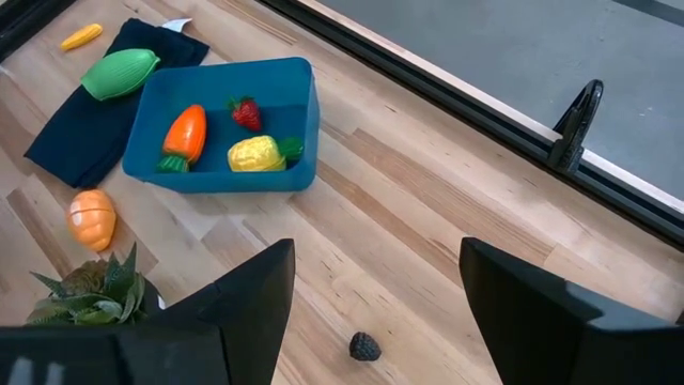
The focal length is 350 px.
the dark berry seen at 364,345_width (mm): 27
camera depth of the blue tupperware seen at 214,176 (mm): 326
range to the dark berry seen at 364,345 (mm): 290
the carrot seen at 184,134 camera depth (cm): 37.6
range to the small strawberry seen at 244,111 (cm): 37.9
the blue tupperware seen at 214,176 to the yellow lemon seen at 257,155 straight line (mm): 45
